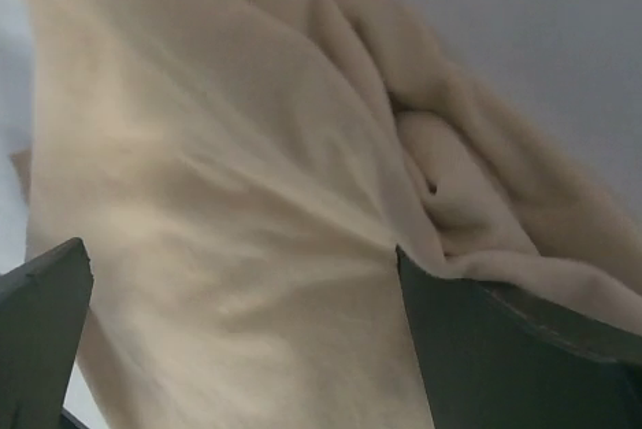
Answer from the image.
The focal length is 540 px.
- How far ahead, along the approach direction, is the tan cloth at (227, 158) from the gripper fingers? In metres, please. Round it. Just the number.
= 0.03
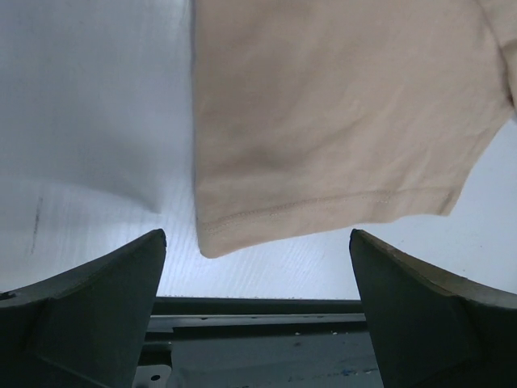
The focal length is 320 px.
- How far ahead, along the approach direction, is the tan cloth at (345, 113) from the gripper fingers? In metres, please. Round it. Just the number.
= 0.05
